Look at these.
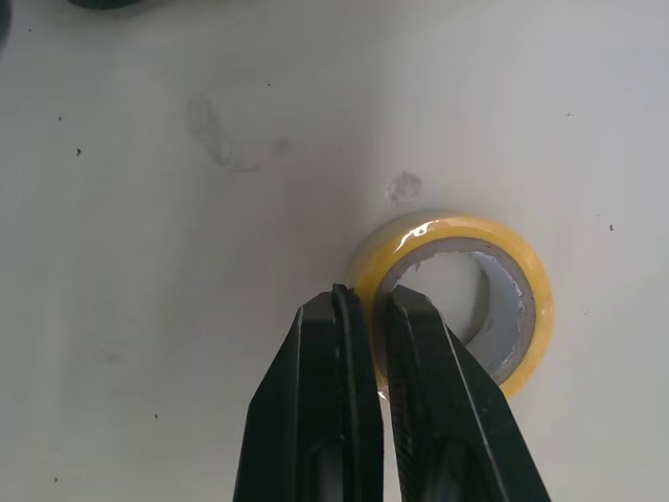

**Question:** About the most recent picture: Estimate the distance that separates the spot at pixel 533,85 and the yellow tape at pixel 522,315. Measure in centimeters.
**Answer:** 5.6 centimeters

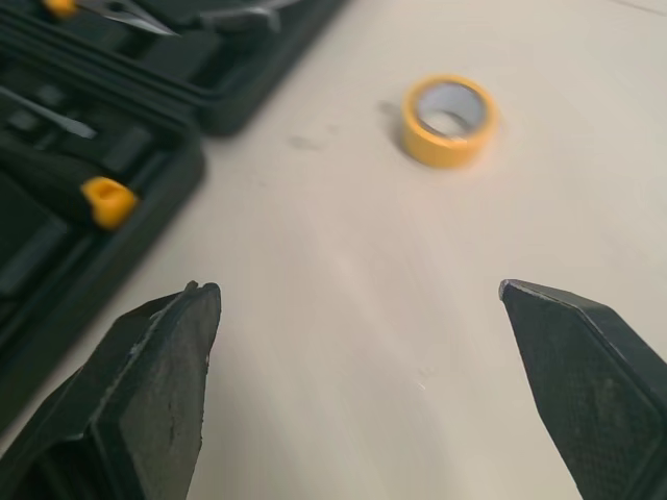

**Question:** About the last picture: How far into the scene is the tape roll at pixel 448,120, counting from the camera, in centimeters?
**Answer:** 21.5 centimeters

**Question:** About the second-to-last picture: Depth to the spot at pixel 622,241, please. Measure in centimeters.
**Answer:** 10.6 centimeters

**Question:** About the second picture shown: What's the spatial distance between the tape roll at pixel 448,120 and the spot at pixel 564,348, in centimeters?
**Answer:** 16.7 centimeters

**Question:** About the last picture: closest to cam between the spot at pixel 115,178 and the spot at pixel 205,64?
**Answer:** the spot at pixel 115,178

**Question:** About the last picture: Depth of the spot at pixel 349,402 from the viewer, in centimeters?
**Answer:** 15.5 centimeters

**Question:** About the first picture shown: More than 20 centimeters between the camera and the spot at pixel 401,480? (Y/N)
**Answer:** N

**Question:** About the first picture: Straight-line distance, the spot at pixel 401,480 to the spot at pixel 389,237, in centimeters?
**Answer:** 4.9 centimeters

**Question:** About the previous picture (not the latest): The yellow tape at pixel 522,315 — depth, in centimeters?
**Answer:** 9.5 centimeters

